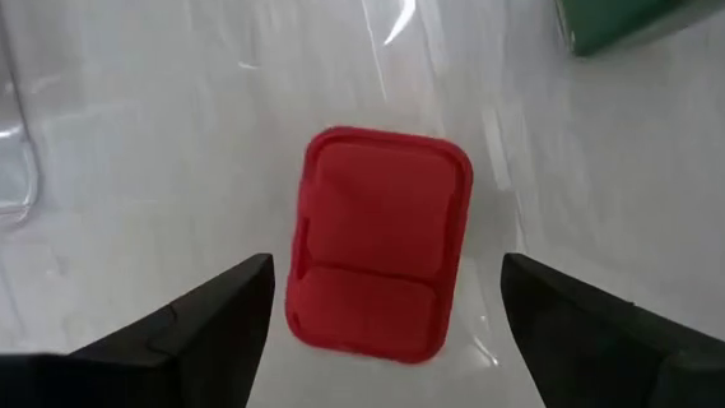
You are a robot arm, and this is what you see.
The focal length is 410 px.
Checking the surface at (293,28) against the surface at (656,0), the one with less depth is the surface at (656,0).
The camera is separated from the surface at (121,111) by 8in.
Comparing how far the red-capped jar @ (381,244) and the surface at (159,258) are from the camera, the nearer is the red-capped jar @ (381,244).
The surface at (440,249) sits 4in from the camera.
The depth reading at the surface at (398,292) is 4in.
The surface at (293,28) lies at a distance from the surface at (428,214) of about 5in.
